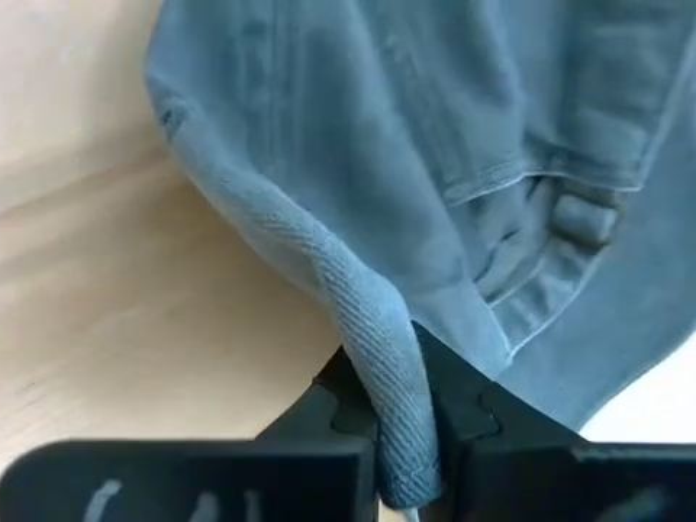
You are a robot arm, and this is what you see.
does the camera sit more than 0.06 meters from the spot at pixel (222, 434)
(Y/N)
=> Y
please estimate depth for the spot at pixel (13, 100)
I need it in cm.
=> 9.7 centimeters
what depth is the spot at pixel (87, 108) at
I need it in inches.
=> 4.1 inches
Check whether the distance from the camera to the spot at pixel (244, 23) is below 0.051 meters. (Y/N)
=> N
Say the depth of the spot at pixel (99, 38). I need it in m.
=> 0.103 meters
